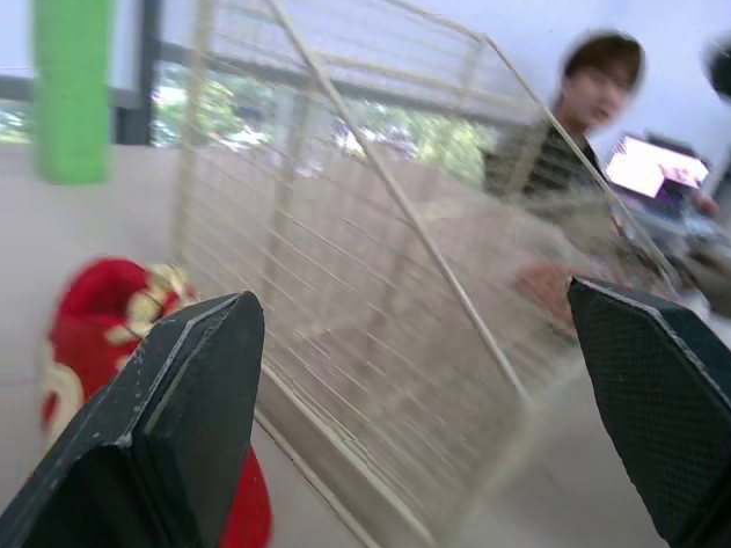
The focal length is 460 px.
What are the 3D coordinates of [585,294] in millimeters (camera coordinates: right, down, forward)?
(44, 4, 93)

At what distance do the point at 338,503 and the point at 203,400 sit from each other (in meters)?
0.167

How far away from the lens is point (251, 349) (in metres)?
0.091

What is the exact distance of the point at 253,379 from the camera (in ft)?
0.301

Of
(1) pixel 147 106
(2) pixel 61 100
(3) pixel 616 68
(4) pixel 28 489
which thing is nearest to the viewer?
(4) pixel 28 489

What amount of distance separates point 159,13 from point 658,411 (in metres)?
0.784

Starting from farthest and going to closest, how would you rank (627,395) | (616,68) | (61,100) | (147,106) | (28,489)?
(616,68)
(147,106)
(61,100)
(627,395)
(28,489)

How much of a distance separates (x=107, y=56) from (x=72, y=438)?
0.430 metres

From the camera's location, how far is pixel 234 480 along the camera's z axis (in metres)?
0.078

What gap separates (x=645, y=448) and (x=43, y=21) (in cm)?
50.4

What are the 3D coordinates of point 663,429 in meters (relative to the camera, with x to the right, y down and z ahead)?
(0.044, 0.023, 0.068)

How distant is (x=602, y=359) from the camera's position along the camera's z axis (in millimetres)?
85

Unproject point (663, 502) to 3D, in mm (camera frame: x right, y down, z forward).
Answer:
(45, 34, 69)

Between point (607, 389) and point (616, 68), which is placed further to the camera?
point (616, 68)

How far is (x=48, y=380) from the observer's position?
0.202 metres

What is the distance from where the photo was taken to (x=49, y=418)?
19.1 cm

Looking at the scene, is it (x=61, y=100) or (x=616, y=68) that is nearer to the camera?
(x=61, y=100)

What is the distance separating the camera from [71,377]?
19.8 centimetres

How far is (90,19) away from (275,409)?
354 millimetres

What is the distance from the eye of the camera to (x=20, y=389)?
0.205 m

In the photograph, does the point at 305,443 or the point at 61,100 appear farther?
the point at 61,100

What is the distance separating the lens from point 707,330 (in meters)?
0.069
